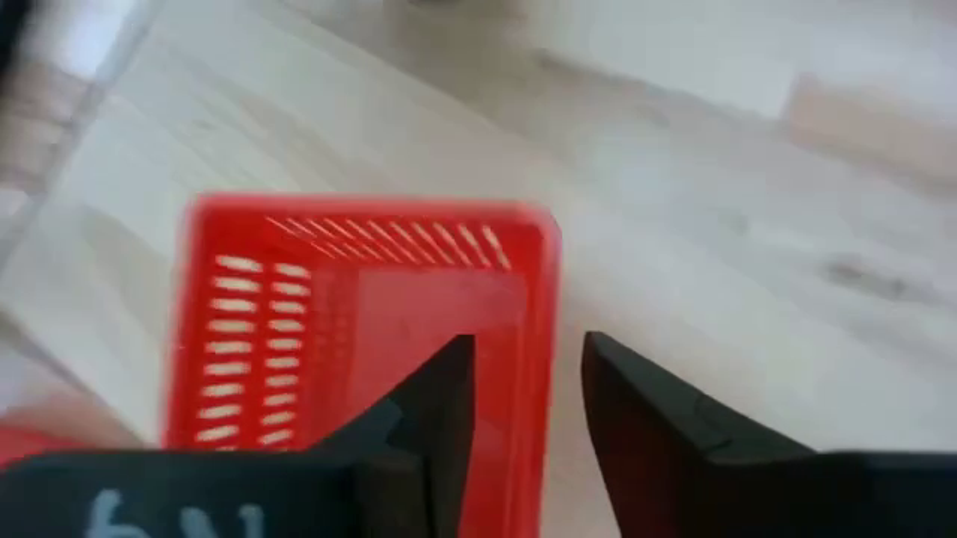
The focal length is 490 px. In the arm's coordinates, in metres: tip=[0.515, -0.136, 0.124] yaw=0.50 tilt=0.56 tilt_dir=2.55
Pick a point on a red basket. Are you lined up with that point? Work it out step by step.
Red basket: pixel (337, 284)
Where the gripper would land: (575, 345)
Gap right in the picture ≈ -0.099 m
Gap up in the picture ≈ 0.026 m
Picture right, in the arm's axes = (cos(yaw), sin(yaw)) = (cos(0.50), sin(0.50)) = (0.878, 0.479)
Picture up, in the arm's axes = (-sin(yaw), cos(yaw)) = (-0.479, 0.878)
Move = gap right × picture right + gap up × picture up = -0.099 × (0.878, 0.479) + 0.026 × (-0.479, 0.878) = (-0.099, -0.025) m
New position = tip + move = (0.515, -0.136) + (-0.099, -0.025) = (0.416, -0.161) m
Length of the move = √((-0.099)² + (-0.025)²) = 0.102 m
Lined up (within 0.02 m)? 0.102 ≥ 0.02, so no
